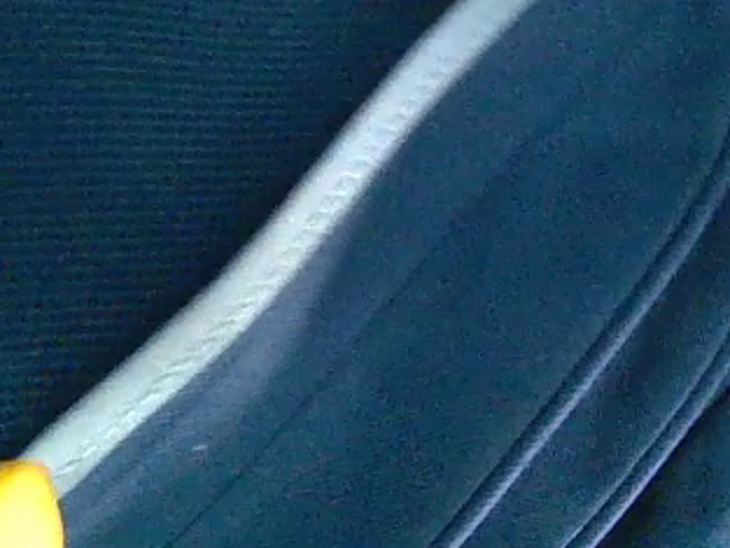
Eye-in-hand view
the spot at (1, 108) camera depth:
0.134 m
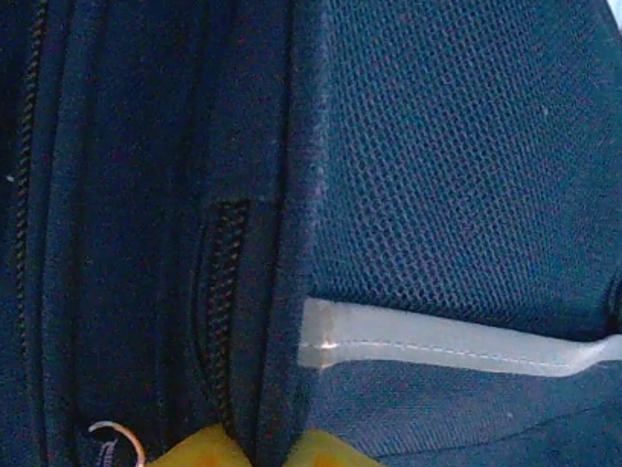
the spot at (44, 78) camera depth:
0.103 m
